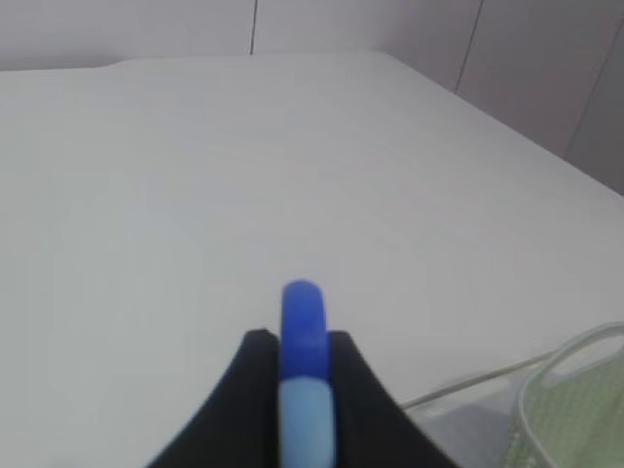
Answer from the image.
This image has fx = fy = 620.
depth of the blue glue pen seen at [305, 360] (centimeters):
10
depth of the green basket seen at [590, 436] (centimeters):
35
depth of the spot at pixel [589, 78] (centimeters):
120
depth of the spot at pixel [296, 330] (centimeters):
10
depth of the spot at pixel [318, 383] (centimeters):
9
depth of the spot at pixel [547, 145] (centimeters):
127
